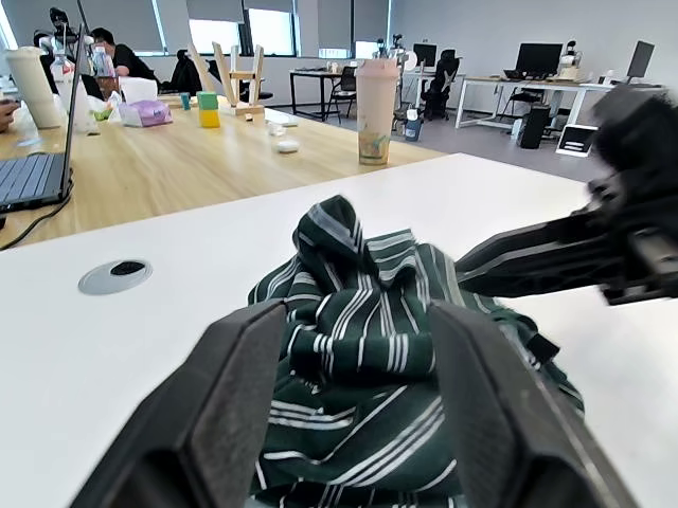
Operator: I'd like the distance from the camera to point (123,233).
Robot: 14.2 in
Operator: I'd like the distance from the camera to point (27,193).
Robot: 17.6 in
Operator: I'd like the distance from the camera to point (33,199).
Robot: 16.9 in
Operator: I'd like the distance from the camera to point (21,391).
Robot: 7.7 in
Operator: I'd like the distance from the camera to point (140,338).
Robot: 9.2 in
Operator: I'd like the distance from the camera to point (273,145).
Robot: 29.0 in
